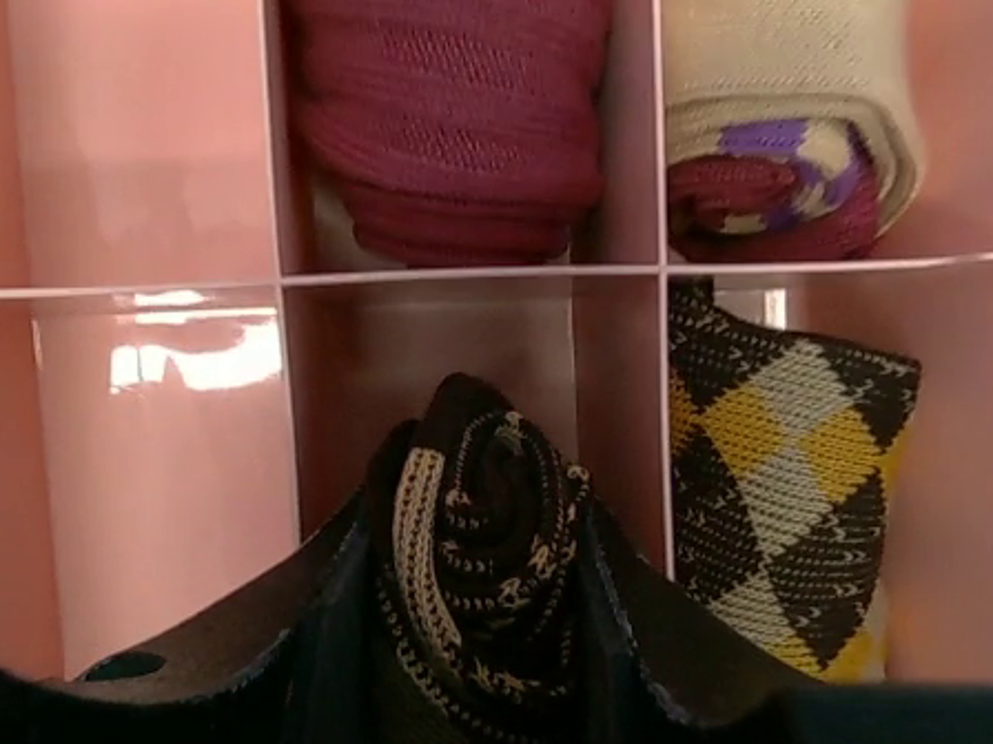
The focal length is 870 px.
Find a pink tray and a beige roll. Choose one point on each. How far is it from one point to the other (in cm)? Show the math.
Pink tray: pixel (83, 116), depth ≈ 18.3 cm
Beige roll: pixel (787, 49), depth ≈ 13.9 cm
Gap in the image plane ≈ 13.6 cm
Depth gap = 18.3 - 13.9 = 4.4 cm
Distance = sqrt(gap in the image plane^2 + depth gap^2) = sqrt(13.6^2 + 4.4^2) = 14.3 cm
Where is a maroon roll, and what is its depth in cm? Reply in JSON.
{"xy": [444, 71], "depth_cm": 13.6}
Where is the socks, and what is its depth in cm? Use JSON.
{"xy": [482, 625], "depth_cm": 11.5}
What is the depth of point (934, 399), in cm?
16.0
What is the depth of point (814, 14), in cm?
13.9
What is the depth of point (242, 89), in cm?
18.7
